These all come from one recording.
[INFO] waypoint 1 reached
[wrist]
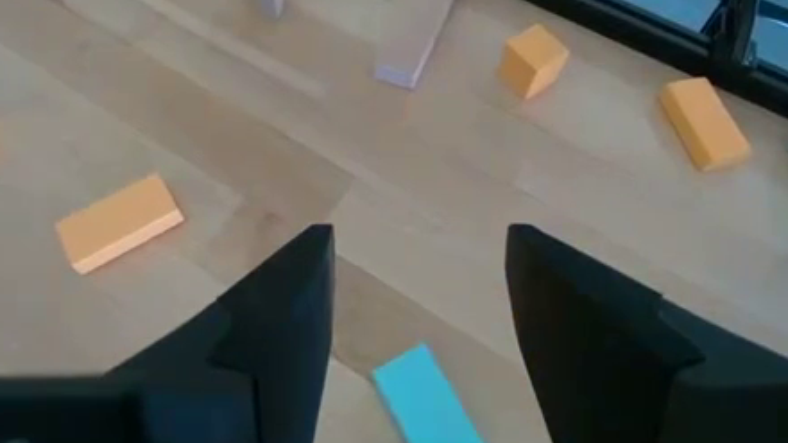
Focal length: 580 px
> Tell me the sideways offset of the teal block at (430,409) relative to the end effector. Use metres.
0.016 m right.
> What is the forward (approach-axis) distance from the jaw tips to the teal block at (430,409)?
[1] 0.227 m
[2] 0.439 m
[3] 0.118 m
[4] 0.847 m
3
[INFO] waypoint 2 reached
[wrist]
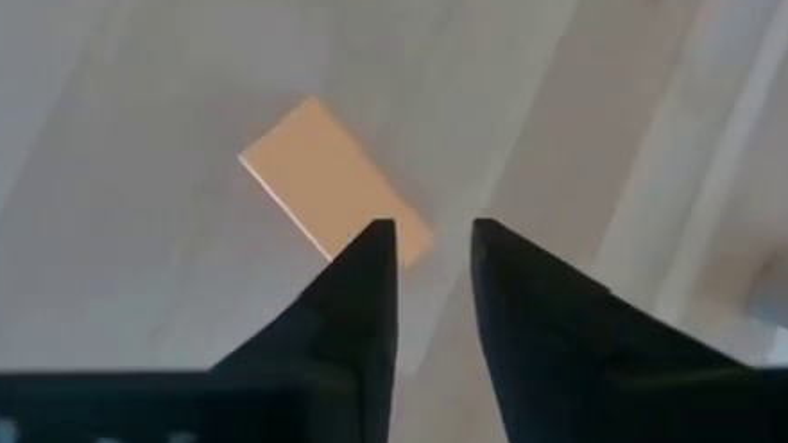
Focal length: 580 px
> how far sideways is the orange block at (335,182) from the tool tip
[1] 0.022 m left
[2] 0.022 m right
1
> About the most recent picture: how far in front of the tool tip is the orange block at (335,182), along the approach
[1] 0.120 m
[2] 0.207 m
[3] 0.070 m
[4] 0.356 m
3
